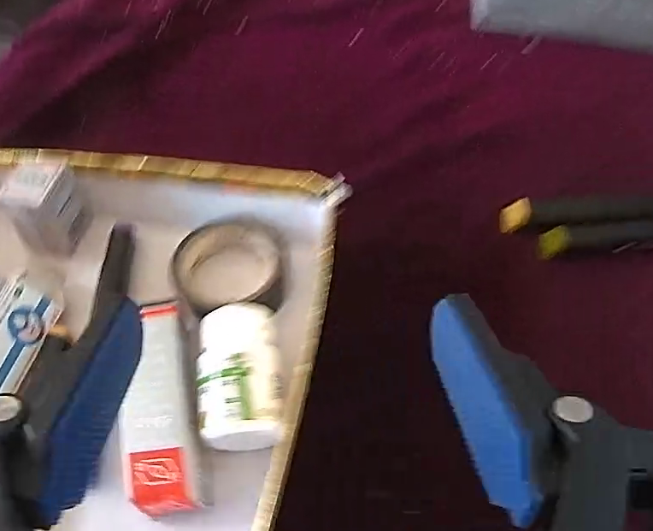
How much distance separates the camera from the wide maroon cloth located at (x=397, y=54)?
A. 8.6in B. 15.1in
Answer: B
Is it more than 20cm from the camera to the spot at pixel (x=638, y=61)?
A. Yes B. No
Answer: A
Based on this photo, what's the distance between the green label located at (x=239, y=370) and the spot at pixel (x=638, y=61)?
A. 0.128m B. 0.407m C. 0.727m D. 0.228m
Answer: B
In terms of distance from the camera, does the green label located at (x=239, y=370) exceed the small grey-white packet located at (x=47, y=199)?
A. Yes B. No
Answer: B
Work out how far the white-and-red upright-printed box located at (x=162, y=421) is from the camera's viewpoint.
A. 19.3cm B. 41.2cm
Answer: A
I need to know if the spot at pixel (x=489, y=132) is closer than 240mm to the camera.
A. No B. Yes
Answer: A
